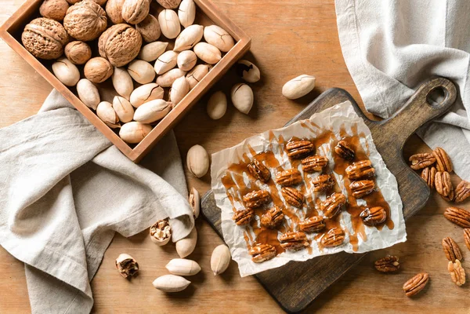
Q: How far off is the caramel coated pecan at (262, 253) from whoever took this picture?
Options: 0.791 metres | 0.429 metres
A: 0.791 metres
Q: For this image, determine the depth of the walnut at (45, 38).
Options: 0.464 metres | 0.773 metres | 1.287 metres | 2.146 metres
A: 0.773 metres
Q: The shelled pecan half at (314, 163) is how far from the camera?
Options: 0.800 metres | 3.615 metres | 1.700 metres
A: 0.800 metres
